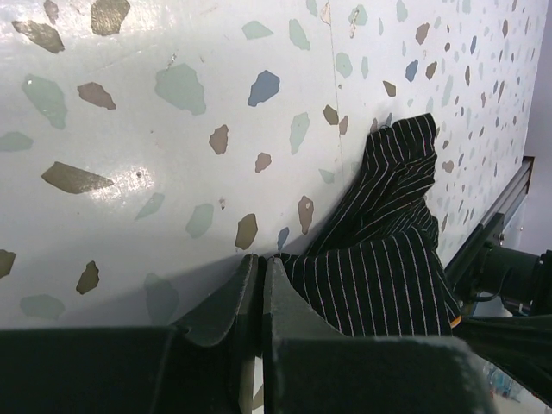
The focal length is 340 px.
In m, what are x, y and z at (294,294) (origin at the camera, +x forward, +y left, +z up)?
(0.099, -0.004, -0.025)

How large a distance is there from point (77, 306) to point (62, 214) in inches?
1.17

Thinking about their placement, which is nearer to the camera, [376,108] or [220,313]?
[220,313]

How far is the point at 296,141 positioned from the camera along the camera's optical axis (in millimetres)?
158

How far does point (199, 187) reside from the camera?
0.412 ft

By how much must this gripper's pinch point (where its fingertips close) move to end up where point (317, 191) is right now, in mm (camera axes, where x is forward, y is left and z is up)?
(29, -27, 34)

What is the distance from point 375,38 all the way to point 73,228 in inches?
6.93

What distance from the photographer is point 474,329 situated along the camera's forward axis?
18.0 cm

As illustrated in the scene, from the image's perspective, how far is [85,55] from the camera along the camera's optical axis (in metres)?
0.091

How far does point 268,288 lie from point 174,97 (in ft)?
0.228

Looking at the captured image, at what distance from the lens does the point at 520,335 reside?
16.4cm

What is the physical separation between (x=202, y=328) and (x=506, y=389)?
0.784 meters

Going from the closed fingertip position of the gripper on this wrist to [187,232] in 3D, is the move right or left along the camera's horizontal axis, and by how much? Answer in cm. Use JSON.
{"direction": "left", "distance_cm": 2.7}

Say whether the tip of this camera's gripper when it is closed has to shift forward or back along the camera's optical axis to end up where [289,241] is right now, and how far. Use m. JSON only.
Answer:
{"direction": "forward", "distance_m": 0.021}

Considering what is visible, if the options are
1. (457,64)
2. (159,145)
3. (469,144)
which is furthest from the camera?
(469,144)

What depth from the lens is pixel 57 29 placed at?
85 millimetres

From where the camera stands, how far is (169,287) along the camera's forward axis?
125mm

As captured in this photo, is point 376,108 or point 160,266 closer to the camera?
point 160,266

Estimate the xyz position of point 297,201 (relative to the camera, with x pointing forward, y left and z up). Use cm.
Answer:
(16.8, -0.8, 0.4)

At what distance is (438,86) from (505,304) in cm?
30.2

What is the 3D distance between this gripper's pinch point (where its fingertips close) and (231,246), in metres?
0.017

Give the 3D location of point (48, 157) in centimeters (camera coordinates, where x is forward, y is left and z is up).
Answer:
(9.0, 6.3, 1.4)

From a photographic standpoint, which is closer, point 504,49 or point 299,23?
point 299,23

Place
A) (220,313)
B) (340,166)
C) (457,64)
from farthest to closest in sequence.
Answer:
(457,64) → (340,166) → (220,313)

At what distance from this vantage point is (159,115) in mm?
109

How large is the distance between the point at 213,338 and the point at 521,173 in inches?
26.20

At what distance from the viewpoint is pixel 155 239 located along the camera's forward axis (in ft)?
0.384
